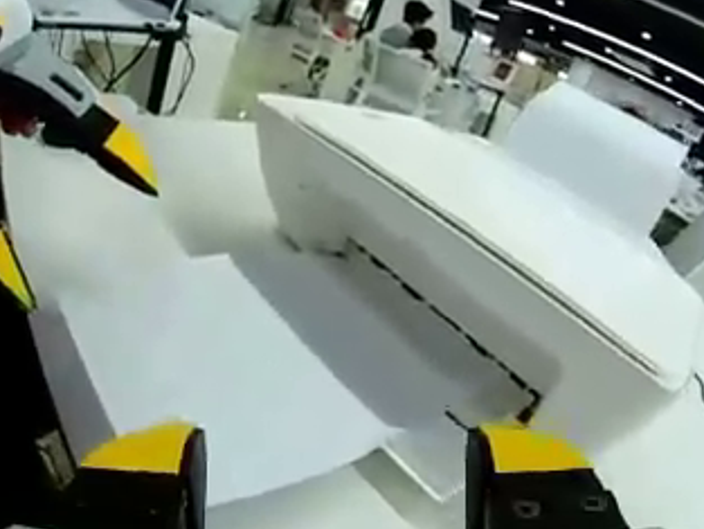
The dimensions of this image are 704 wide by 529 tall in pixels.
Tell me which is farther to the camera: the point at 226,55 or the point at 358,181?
the point at 226,55

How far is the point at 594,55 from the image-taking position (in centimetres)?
458.3

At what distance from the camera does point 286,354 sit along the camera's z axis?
12.09 inches

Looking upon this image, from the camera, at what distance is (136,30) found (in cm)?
62.9

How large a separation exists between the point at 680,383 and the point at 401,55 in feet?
10.528

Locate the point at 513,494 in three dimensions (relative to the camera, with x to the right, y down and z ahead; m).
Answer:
(0.031, 0.045, 0.080)

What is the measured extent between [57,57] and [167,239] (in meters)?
0.224

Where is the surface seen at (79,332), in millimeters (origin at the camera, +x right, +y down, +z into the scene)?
(-158, 43, 242)

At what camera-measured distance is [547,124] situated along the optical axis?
543mm

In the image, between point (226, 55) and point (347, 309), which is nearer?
point (347, 309)

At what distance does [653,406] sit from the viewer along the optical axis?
214 millimetres

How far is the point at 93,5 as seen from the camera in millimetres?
698

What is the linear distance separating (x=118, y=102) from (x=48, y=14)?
20.3 cm

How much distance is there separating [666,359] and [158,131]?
2.244 ft

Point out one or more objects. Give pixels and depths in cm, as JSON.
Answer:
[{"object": "printer", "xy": [480, 244], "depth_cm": 27.4}]

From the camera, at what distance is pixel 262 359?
291mm

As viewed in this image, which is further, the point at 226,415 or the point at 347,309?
the point at 347,309

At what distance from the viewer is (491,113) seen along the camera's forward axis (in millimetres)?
3693
